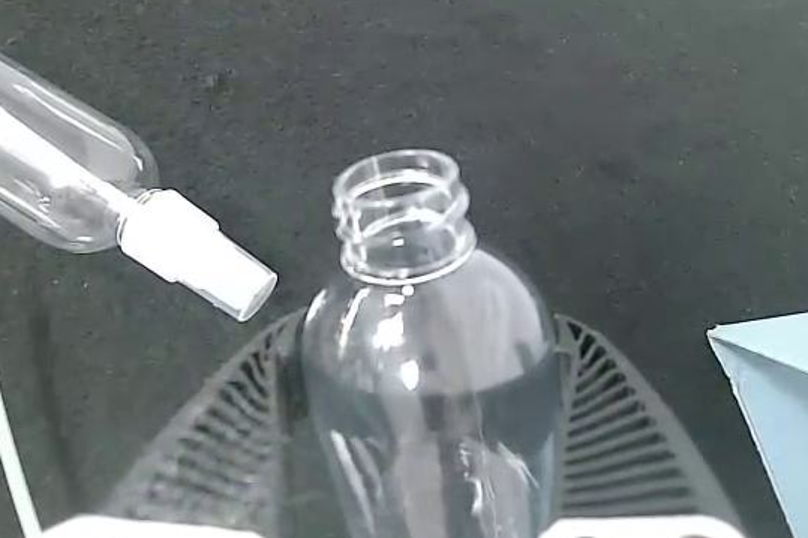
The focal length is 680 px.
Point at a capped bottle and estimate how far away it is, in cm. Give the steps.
Position in the image: (63, 171)
Edges: (69, 252), (138, 138)
Size in the image = √((138 − 69)² + (252 − 138)²) = 133 px
Actual size ≈ 4.0 cm
Depth = focal length × actual size / size in the image = 680 × 4.0 / 133 = 20.5 cm
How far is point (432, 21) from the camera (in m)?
0.265
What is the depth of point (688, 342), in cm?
21.6
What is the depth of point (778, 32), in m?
0.278
